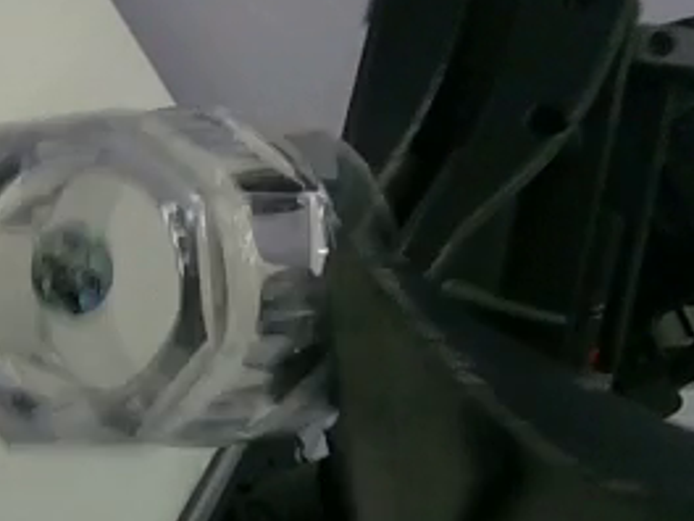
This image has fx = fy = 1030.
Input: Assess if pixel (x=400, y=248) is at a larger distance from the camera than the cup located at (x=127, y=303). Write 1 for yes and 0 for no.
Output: 1
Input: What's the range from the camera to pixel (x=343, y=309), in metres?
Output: Depth: 0.143 m.
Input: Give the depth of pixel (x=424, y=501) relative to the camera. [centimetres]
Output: It's 10.5 cm away.
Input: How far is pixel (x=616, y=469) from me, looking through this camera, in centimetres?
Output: Roughly 7.3 cm from the viewpoint.
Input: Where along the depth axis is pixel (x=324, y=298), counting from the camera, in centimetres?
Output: 15.8 cm or so.
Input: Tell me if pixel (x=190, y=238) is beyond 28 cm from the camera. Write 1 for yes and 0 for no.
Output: 0
